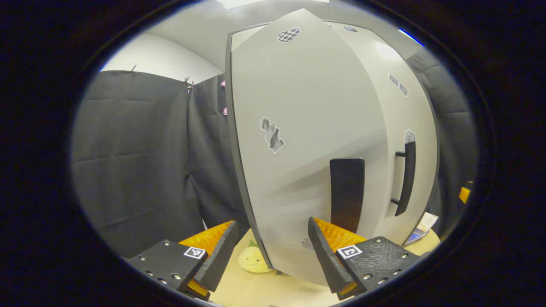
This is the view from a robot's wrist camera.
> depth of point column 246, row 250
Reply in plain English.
The scene depth at point column 246, row 250 is 47.8 cm.
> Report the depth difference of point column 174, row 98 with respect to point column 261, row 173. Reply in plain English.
Seen from the camera, point column 174, row 98 lies further off than point column 261, row 173 by about 53.2 cm.
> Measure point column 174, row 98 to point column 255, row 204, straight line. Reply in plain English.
Going straight from point column 174, row 98 to point column 255, row 204 covers 110.4 cm.
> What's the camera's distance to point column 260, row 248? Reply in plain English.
From the viewpoint of this photo, point column 260, row 248 is 32.4 cm away.
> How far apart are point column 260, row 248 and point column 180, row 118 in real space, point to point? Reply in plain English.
Point column 260, row 248 and point column 180, row 118 are 106.9 cm apart.
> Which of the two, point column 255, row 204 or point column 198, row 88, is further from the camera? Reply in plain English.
Comparing point column 198, row 88 and point column 255, row 204, the more distant object is point column 198, row 88.
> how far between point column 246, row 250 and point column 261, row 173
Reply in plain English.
A straight line from point column 246, row 250 to point column 261, row 173 would be 53.0 cm long.
